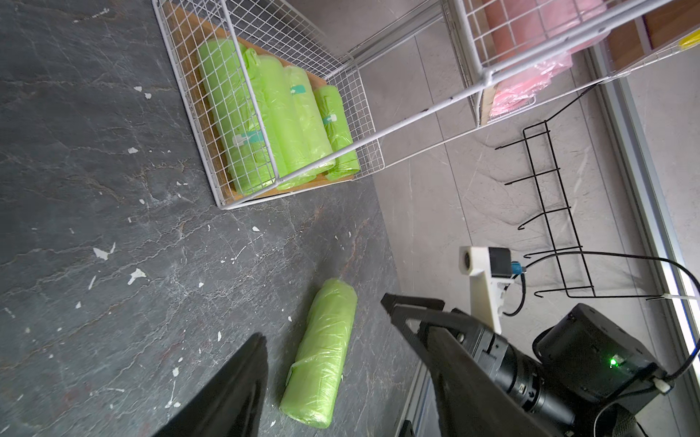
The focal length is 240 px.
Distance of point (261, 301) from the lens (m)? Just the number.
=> 0.259
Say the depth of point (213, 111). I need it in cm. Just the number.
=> 23.3
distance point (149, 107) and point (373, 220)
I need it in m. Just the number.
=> 0.429
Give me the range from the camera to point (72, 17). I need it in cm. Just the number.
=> 17.8
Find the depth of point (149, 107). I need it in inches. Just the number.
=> 8.2
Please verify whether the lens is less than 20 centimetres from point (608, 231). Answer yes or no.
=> no
